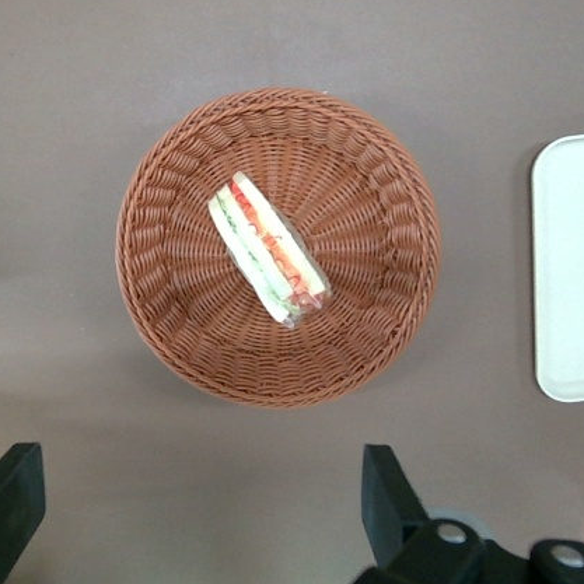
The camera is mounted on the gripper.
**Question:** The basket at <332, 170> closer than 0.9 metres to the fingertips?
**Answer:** Yes

